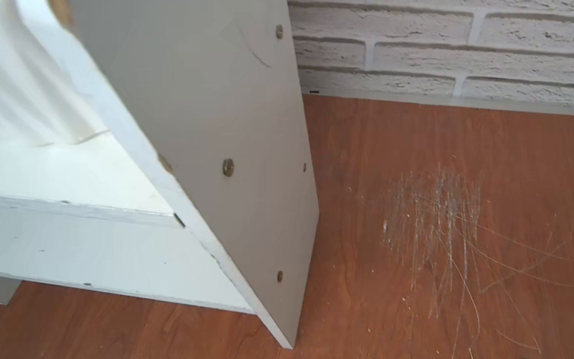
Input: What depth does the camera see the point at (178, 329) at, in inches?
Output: Around 14.6 inches
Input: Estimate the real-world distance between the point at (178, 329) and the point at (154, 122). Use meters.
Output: Around 0.308 meters
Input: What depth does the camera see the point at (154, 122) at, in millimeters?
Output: Around 115 millimeters
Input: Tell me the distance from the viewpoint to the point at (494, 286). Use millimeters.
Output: Around 322 millimeters
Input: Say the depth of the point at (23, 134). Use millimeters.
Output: Around 172 millimeters
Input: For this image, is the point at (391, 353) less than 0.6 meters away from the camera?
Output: Yes
